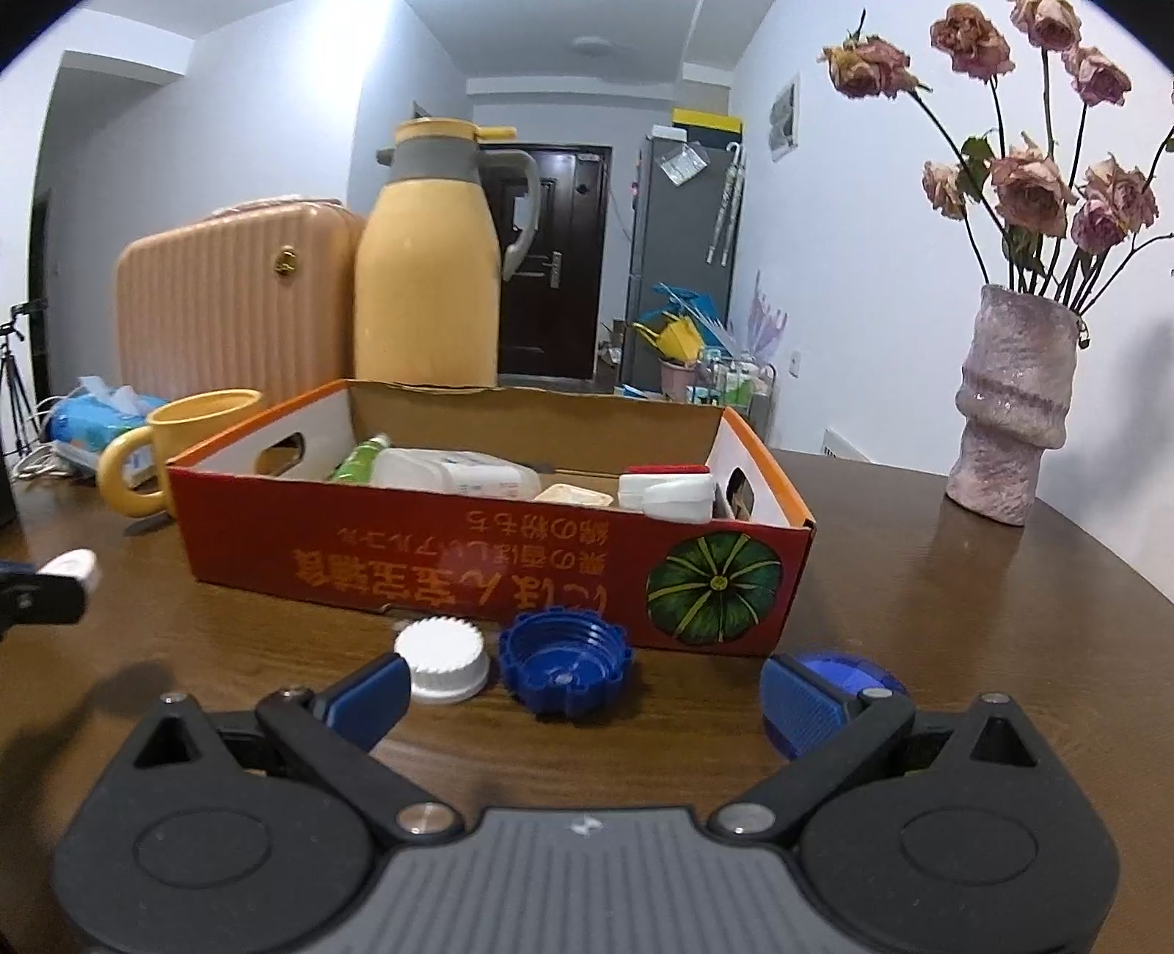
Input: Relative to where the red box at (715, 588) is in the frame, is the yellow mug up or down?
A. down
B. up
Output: B
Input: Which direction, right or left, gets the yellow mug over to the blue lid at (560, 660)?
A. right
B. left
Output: A
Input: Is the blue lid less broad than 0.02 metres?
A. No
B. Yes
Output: A
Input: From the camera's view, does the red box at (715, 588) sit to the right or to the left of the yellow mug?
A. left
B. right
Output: B
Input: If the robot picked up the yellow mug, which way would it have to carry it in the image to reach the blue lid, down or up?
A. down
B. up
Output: A
